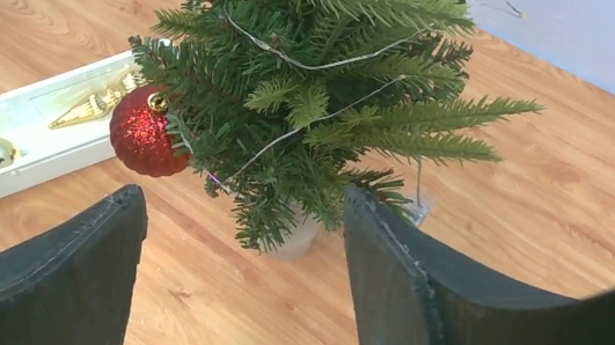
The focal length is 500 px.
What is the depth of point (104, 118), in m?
0.60
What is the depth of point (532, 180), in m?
0.56
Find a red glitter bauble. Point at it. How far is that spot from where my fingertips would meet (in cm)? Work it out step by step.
Where the fingertips would meet: pixel (240, 198), depth: about 14.9 cm
Red glitter bauble: pixel (140, 138), depth: about 28.6 cm
Ahead = object depth - fingertip depth = 28.6 - 14.9 = 13.7 cm
Right of the fingertips: about -6.3 cm
Down from the fingertips: about -1.8 cm
Distance = sqrt(ahead^2 + right^2 + down^2) = sqrt(13.7^2 + (-6.3)^2 + (-1.8)^2) = 15.2 cm
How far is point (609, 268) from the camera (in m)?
0.51
